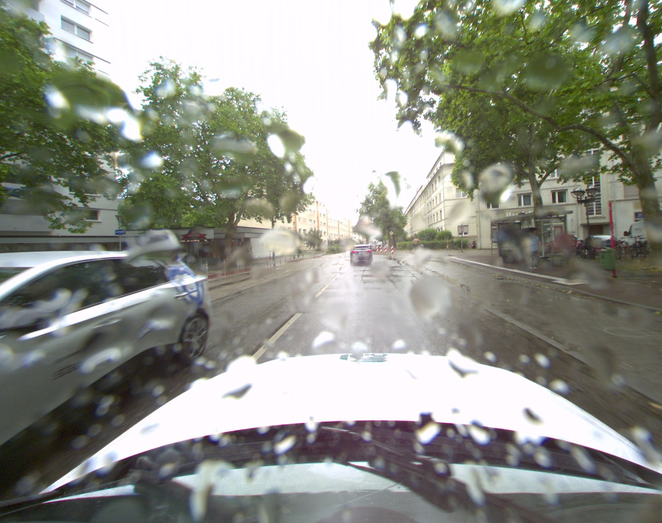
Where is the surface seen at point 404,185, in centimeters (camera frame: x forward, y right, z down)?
(6550, 1726, -1757)

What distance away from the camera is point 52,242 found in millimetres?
29716

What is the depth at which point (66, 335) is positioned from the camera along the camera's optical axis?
8.14ft

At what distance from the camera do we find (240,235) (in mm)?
34733

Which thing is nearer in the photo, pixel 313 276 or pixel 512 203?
pixel 313 276

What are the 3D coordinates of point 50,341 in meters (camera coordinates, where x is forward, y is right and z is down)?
(2.37, -1.99, 0.56)

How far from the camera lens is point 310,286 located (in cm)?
1133

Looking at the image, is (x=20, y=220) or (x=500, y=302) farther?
(x=20, y=220)

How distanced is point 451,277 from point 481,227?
26627mm

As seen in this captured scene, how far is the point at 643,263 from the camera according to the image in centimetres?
974

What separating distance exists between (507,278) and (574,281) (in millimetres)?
2725

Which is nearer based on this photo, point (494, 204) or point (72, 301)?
point (72, 301)

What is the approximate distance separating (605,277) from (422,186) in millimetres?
69125

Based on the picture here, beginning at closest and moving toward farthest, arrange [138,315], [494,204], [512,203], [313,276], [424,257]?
1. [138,315]
2. [313,276]
3. [424,257]
4. [512,203]
5. [494,204]

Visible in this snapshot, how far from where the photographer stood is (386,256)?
130ft

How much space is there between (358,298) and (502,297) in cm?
397

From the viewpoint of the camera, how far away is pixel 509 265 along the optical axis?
14.1m

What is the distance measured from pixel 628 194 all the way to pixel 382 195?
1498 inches

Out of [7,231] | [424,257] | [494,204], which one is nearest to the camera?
[424,257]

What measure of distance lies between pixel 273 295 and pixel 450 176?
40.2 feet

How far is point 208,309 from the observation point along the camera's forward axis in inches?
171

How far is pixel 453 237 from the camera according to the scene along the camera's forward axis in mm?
45247

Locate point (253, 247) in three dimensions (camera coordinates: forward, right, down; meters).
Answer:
(40.56, -10.06, -1.97)
